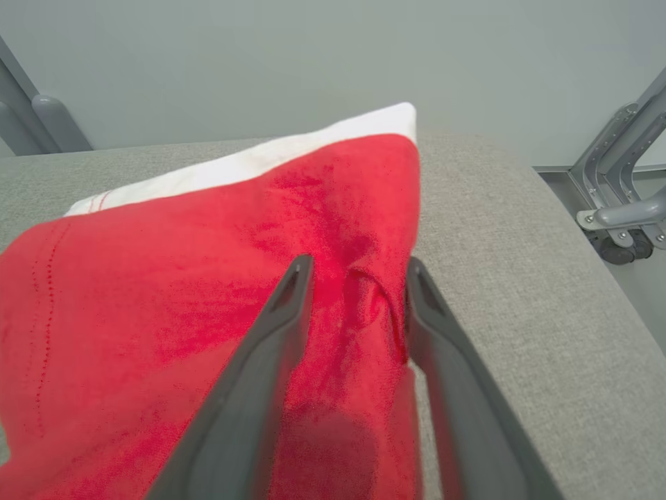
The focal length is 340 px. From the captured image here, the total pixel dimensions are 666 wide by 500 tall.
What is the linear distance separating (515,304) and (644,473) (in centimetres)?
10.4

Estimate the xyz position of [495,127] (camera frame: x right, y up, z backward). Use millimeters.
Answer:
(296, 224, -592)

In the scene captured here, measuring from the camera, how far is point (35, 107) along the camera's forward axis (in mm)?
481

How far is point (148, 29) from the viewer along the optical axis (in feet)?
1.399

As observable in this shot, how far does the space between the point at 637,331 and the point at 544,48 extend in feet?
1.558

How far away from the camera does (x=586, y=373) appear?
0.179 m

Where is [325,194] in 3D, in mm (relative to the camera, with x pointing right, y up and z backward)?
(-2, 20, -120)

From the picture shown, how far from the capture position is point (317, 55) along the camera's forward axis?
1.565ft

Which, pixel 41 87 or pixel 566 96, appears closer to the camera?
pixel 41 87

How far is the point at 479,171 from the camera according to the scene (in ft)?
0.883

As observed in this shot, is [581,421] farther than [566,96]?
No

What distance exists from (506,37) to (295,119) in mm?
342

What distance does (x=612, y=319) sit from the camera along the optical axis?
0.200 m

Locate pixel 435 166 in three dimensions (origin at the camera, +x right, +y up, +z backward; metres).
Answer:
(0.082, 0.067, -0.267)

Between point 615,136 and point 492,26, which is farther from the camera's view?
point 615,136

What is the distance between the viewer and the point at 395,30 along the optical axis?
1.502 feet

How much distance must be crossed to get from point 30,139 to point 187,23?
0.313m

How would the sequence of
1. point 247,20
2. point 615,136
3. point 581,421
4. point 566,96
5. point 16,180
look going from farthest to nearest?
point 615,136 > point 566,96 > point 247,20 > point 16,180 > point 581,421

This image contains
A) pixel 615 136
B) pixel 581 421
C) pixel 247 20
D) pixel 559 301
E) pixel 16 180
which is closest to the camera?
pixel 581 421

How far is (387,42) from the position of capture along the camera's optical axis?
1.540 ft

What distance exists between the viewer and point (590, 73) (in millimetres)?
505

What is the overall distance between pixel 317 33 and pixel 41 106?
0.392m

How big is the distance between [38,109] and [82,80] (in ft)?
0.258
